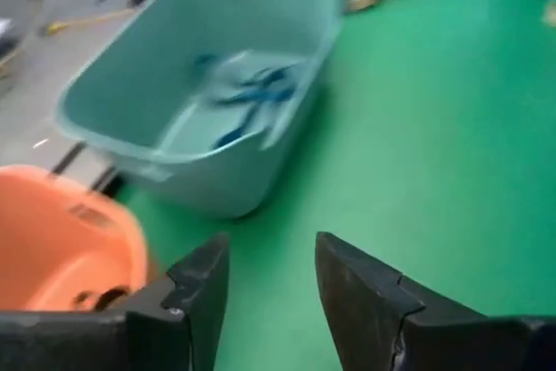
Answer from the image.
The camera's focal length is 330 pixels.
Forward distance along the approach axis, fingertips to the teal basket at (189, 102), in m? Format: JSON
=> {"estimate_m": 0.332}
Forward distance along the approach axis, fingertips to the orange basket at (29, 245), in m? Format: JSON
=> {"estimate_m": 0.160}
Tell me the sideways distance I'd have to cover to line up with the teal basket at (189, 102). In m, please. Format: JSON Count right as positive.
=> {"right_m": -0.079}
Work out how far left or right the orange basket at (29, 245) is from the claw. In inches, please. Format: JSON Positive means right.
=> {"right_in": -7.9}
